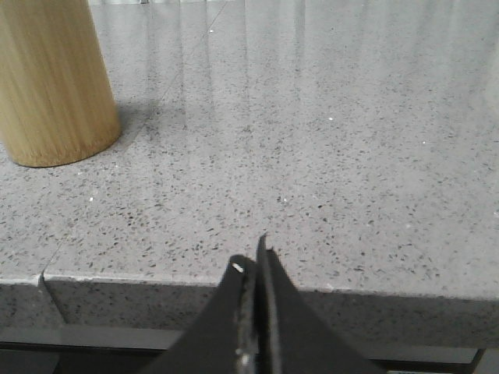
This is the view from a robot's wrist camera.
the bamboo holder @ [50, 77] gripper-relative location = Left: 4.8 inches, then up: 1.8 inches, then forward: 5.5 inches.
